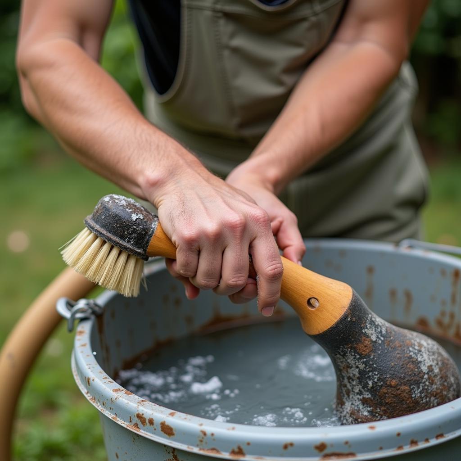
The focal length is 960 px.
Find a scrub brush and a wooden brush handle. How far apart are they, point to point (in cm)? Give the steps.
Scrub brush: at (116, 245), depth ~ 76.2 cm
Wooden brush handle: at (294, 289), depth ~ 78.8 cm
Difference in the image plane ~ 14.8 cm
Depth difference = 78.8 - 76.2 = 2.6 cm
Distance = sqrt(difference in the image plane**2 + depth difference**2) = sqrt(14.8**2 + 2.6**2) = 15.0 cm
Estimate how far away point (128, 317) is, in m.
0.925
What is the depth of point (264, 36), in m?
1.004
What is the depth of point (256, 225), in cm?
75.9
